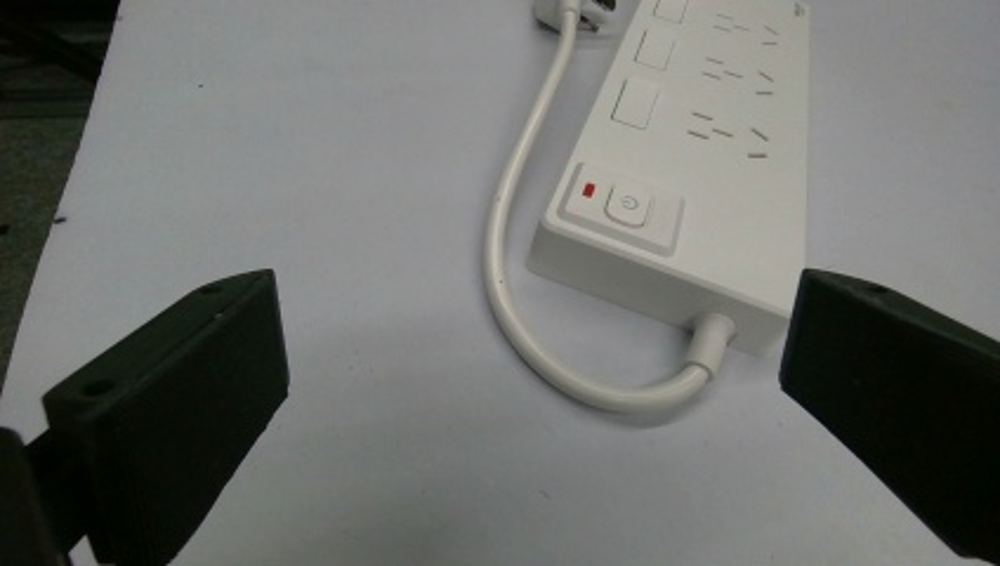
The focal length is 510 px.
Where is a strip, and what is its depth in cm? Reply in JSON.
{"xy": [696, 154], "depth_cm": 19.1}
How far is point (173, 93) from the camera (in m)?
0.21
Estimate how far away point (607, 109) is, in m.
0.20
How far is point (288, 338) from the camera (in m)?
0.16
